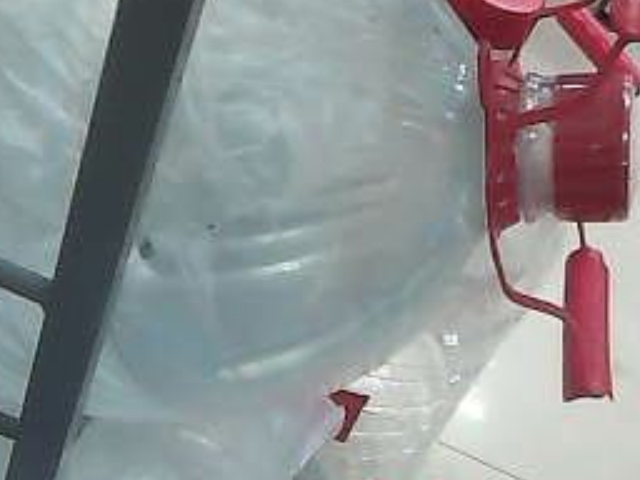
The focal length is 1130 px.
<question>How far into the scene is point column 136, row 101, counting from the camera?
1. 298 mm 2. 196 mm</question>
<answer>1</answer>
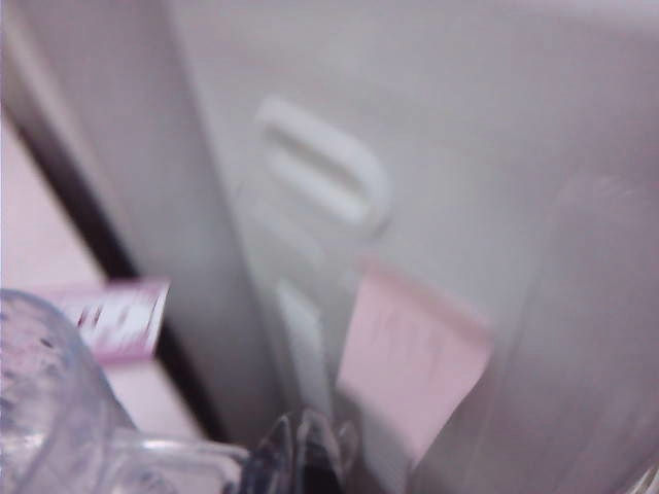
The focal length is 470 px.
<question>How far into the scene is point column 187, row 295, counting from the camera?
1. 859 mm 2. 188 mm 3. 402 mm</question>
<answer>3</answer>
